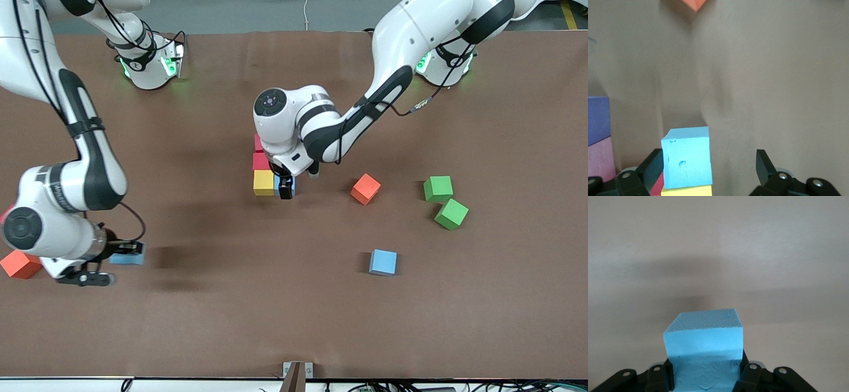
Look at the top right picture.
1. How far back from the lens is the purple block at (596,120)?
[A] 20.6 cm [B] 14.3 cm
A
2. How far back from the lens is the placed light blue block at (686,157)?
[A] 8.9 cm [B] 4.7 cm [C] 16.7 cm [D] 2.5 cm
C
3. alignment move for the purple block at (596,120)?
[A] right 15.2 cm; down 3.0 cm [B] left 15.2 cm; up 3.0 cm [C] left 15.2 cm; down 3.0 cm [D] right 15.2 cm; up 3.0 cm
B
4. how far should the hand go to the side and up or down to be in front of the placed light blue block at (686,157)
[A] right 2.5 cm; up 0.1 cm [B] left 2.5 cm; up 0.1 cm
B
